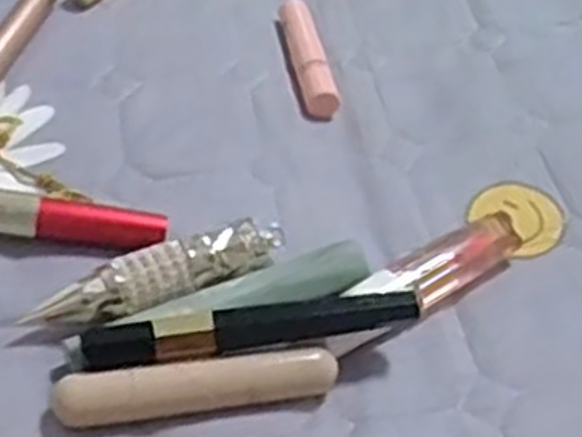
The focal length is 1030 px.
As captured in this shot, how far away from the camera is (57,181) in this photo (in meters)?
0.449

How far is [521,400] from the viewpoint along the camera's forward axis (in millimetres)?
405

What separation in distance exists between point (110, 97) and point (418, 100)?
0.506 feet

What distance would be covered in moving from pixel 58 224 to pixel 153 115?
0.093 metres

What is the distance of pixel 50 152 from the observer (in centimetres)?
46.0

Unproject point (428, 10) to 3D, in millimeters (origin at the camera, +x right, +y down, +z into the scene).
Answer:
(75, -115, 571)

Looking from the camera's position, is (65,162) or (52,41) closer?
(65,162)

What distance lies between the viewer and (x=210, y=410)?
37.4 cm

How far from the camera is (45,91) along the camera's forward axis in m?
0.491

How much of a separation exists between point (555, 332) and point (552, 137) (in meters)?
0.119

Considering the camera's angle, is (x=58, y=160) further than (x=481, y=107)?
No

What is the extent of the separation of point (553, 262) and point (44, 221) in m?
0.219

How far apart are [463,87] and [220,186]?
149 millimetres

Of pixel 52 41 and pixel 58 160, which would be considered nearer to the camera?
pixel 58 160

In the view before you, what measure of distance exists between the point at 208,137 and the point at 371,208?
83mm

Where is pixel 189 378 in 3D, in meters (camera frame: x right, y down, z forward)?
(-0.037, 0.057, 0.372)

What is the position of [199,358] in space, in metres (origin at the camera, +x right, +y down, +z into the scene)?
(-0.033, 0.051, 0.374)

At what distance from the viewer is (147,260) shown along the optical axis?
0.399 metres

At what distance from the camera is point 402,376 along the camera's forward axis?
1.339ft

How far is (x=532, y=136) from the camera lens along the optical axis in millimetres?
513

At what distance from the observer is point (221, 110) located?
1.630 feet
